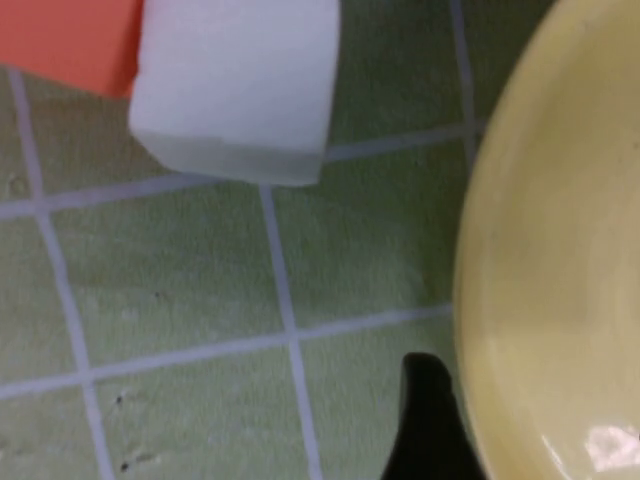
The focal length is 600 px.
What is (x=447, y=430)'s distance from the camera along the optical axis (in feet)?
0.276

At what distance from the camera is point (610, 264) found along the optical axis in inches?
5.33

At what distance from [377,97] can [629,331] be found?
0.253 ft

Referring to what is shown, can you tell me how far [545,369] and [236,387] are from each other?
0.230 ft

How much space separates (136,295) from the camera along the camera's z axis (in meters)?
0.138

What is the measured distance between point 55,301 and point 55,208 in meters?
0.021

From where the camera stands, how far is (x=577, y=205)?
0.133 meters

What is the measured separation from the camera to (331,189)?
13.8cm

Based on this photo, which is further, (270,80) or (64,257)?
(64,257)

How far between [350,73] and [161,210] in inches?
2.04

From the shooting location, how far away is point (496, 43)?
0.136 metres

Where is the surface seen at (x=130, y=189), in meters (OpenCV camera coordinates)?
(-0.041, -0.014, 0.135)

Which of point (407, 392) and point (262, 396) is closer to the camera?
point (407, 392)

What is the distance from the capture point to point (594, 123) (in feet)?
0.426

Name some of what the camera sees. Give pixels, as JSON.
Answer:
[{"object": "white cube", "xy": [236, 84]}]

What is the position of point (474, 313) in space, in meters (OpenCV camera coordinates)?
(0.034, 0.013, 0.131)

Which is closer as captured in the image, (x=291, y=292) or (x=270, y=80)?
(x=270, y=80)

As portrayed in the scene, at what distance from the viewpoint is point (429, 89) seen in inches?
5.37
